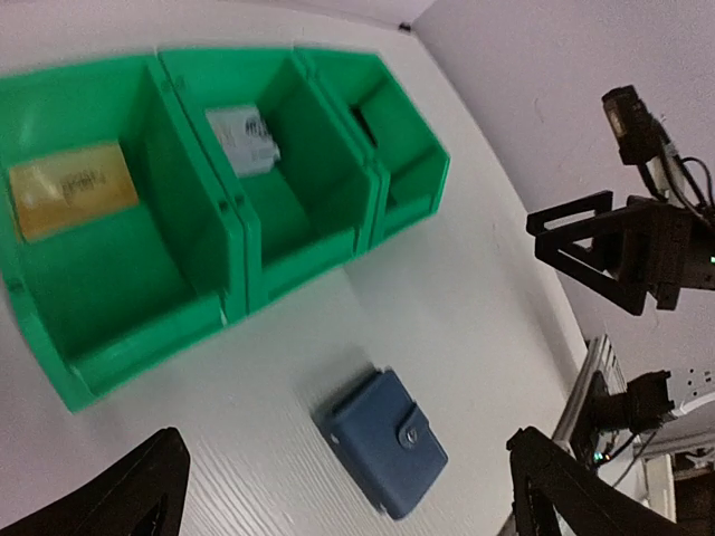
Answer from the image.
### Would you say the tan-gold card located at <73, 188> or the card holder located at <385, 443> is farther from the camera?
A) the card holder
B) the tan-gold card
A

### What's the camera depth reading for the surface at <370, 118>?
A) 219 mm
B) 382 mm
B

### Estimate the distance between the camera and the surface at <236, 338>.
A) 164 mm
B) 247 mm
B

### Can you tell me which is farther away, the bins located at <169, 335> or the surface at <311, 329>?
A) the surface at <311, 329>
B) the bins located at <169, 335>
A

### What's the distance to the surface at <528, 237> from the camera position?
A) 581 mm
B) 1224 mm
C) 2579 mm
A

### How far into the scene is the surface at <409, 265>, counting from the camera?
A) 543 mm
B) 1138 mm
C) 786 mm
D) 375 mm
D

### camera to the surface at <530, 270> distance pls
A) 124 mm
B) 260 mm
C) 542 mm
C

